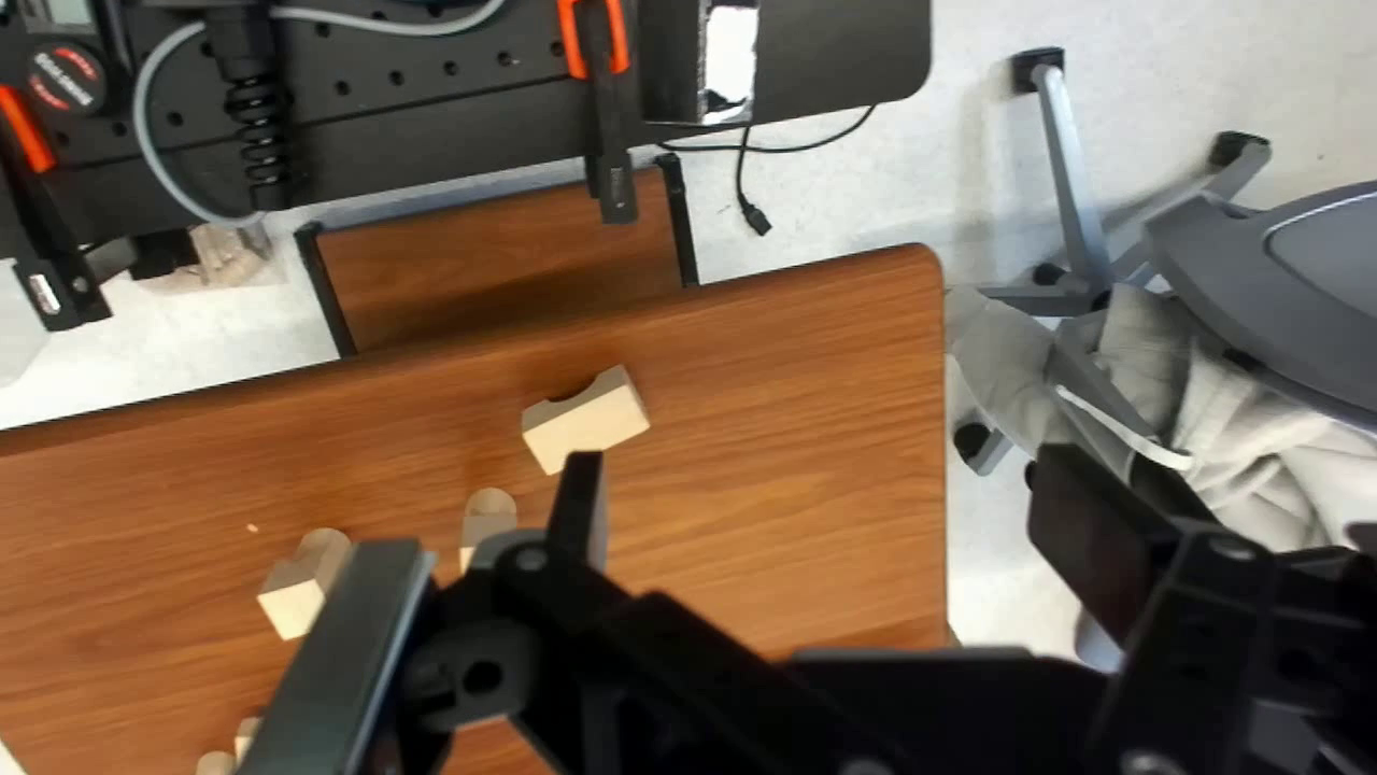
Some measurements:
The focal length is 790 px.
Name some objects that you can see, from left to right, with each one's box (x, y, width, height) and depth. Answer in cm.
- wooden block: [258, 529, 94, 111], 38.6 cm
- wooden block: [459, 488, 58, 82], 42.6 cm
- orange black clamp: [557, 0, 81, 224], 35.5 cm
- beige cloth: [947, 285, 430, 266], 66.4 cm
- gray office chair: [953, 48, 424, 427], 63.3 cm

